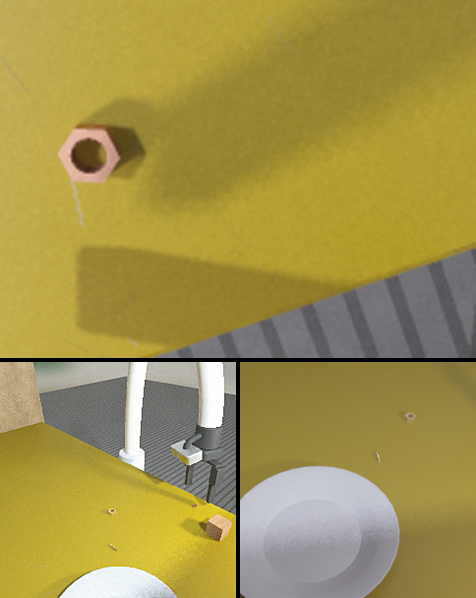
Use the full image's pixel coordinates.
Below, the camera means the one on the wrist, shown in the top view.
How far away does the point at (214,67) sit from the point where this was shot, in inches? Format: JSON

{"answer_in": 5.4}

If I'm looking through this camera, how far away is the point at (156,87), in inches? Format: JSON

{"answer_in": 5.5}

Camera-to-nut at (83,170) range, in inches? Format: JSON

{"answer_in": 5.4}

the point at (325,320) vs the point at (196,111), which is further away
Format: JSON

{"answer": "point at (325,320)"}

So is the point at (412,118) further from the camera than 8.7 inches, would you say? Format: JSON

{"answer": false}

